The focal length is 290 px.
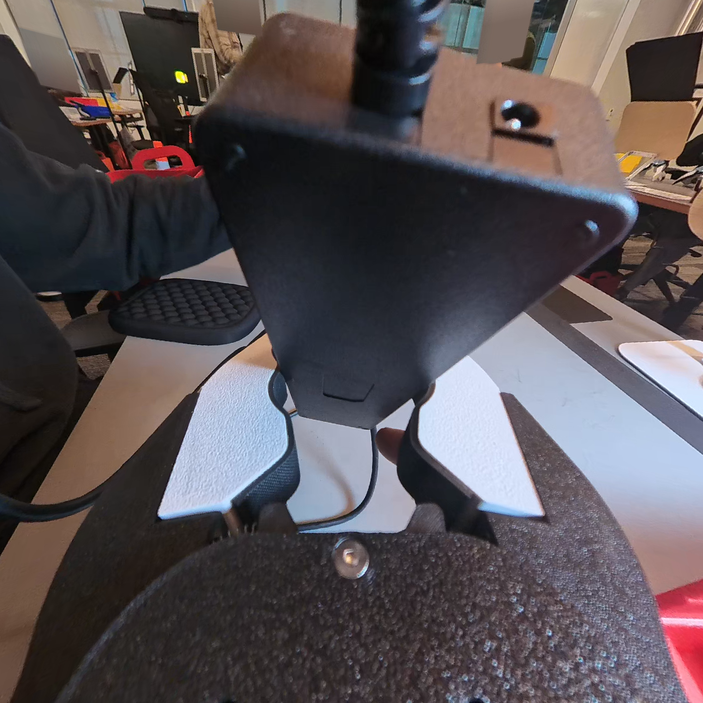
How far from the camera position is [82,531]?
0.186 ft

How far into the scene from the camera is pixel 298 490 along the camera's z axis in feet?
0.752

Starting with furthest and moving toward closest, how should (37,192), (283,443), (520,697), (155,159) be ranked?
(155,159) → (37,192) → (283,443) → (520,697)

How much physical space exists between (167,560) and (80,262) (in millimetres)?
417

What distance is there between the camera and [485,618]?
0.141ft

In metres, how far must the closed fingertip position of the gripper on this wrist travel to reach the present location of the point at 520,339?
0.350

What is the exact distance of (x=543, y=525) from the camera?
5.8 centimetres

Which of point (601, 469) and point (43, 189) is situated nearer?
point (601, 469)

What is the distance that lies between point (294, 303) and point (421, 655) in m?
0.060

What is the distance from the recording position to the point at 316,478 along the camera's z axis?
237mm

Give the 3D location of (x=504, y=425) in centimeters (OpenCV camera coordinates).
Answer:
(4.1, 2.0, 7.9)

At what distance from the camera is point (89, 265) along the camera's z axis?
1.125ft

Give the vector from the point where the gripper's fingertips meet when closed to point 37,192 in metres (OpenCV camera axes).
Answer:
(-0.308, -0.148, 0.146)

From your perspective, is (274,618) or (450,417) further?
(450,417)

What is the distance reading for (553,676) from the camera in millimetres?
38

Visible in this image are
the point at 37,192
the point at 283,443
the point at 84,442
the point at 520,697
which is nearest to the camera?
the point at 520,697

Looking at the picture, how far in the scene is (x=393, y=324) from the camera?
0.064 metres

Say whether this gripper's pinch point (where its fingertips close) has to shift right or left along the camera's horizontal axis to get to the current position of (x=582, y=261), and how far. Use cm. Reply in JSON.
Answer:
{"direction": "right", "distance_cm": 3.3}

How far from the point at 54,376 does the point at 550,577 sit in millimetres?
373

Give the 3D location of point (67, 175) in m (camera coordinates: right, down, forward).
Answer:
(-0.304, -0.188, 0.317)

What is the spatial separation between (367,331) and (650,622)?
6.7 cm

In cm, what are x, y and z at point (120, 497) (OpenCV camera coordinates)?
(-4.9, 3.1, 6.3)

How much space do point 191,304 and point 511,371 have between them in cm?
41.2

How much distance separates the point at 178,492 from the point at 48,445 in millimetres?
271

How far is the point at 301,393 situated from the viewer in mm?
114

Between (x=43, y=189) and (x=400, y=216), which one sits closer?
(x=400, y=216)

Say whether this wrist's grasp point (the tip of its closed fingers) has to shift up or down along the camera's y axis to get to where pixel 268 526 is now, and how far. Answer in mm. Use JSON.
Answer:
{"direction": "down", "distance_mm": 42}
